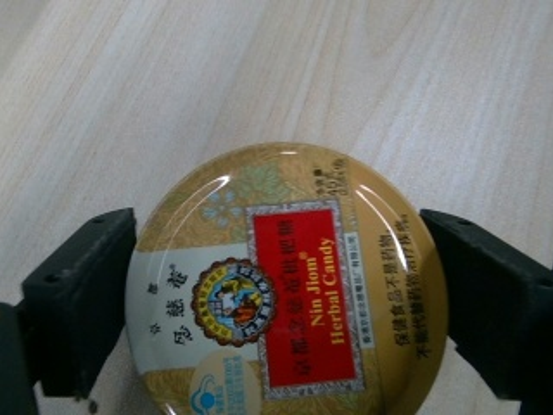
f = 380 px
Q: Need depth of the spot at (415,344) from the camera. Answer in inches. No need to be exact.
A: 3 inches.
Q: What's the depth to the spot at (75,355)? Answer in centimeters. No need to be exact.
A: Depth: 6 centimeters.
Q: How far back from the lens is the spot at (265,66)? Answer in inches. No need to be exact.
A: Around 5 inches.
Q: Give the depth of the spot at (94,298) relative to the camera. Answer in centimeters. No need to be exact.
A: Around 7 centimeters.
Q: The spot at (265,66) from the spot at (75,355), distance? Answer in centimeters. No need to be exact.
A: ~9 centimeters
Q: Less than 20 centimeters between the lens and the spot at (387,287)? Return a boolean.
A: True
